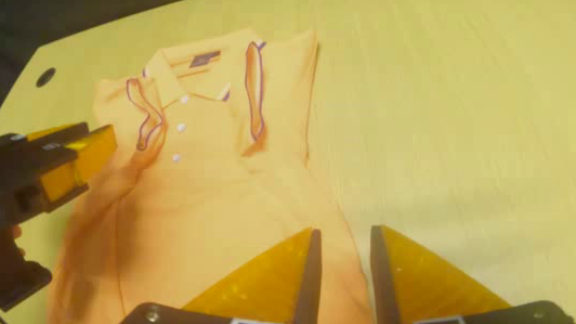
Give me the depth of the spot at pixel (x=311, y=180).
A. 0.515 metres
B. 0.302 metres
B
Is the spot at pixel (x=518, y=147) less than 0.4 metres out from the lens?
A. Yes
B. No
A
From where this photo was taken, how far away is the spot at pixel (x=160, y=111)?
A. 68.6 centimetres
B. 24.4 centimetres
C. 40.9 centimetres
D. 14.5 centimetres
C
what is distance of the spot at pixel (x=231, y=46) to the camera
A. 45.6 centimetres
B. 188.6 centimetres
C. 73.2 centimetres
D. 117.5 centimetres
A
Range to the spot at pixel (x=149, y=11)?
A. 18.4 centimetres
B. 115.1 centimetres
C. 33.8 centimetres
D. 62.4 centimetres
D
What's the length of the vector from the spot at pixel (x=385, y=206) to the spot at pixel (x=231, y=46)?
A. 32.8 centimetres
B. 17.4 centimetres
A
